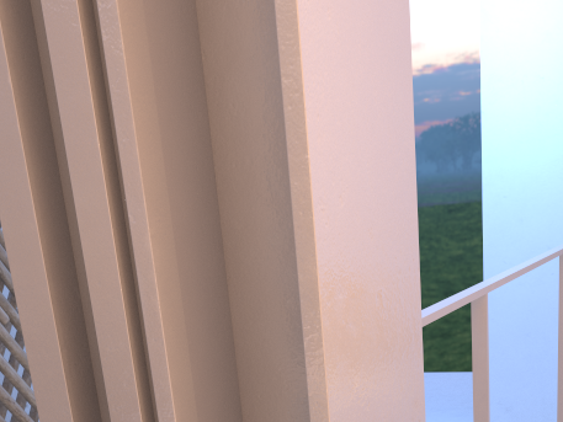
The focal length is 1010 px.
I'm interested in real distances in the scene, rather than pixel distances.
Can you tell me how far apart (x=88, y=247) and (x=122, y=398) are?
7 cm

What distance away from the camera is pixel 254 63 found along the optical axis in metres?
0.54

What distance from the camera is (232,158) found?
0.55m

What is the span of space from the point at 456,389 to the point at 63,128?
1021 centimetres

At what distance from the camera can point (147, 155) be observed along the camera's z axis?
0.50m

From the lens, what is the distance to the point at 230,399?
1.79 feet

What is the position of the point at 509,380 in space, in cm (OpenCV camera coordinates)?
(189, 130, 857)

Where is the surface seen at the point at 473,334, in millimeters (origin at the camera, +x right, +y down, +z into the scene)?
(212, 125, 1162)

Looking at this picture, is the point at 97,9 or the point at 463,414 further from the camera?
the point at 463,414

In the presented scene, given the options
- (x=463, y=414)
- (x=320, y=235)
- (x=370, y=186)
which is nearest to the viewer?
(x=320, y=235)

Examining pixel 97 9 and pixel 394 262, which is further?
pixel 394 262

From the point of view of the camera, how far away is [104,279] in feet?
1.64

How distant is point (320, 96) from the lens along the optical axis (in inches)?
18.6

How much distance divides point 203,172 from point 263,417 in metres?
0.12

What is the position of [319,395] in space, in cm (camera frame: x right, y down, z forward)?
(2, 8, 46)

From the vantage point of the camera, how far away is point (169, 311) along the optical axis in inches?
19.6

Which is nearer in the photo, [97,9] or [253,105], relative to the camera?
[97,9]

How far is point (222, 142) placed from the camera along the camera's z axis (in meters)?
0.55

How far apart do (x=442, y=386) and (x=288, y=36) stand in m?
10.4

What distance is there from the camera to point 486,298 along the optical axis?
1155 millimetres

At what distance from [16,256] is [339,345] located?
0.16m

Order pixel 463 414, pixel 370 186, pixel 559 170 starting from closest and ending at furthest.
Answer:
pixel 370 186
pixel 559 170
pixel 463 414

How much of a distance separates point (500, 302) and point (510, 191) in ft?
2.71
